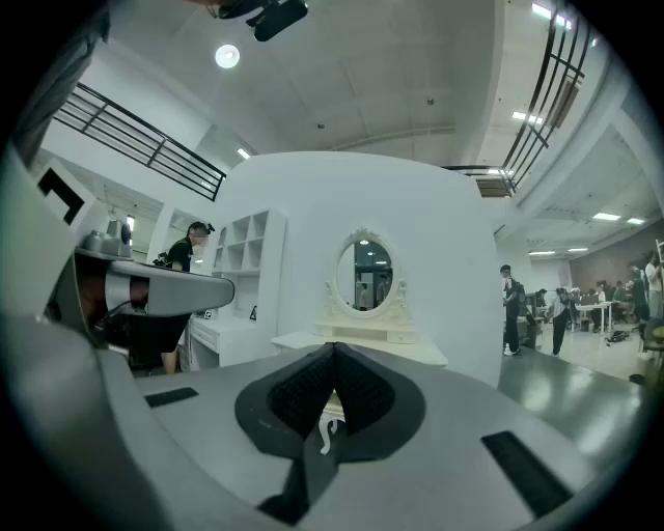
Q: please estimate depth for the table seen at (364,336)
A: 3.4 ft
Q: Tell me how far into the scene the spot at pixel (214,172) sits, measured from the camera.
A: 8.7 ft
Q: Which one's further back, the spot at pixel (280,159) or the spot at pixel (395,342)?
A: the spot at pixel (280,159)
